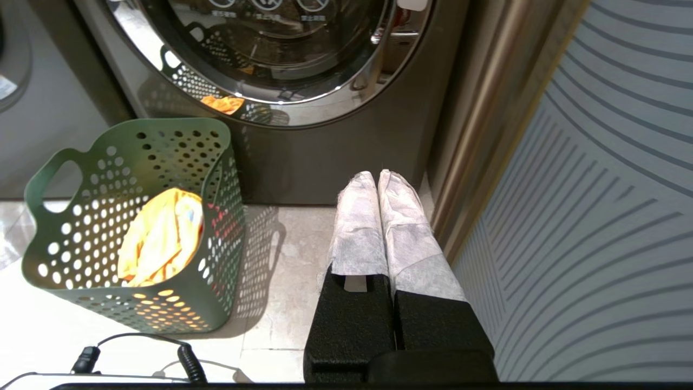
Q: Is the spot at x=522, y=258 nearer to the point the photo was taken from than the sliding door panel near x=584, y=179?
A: No.
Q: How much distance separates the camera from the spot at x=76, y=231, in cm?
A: Relative to the camera, the spot at x=76, y=231 sits at a depth of 60.0 cm.
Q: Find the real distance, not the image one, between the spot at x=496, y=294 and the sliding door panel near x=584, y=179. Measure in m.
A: The vector from the spot at x=496, y=294 to the sliding door panel near x=584, y=179 has a length of 0.181 m.
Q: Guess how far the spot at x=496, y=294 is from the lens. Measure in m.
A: In camera coordinates, the spot at x=496, y=294 has a depth of 0.375 m.
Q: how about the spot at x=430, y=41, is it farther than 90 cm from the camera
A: No.
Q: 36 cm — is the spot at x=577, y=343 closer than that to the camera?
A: Yes.
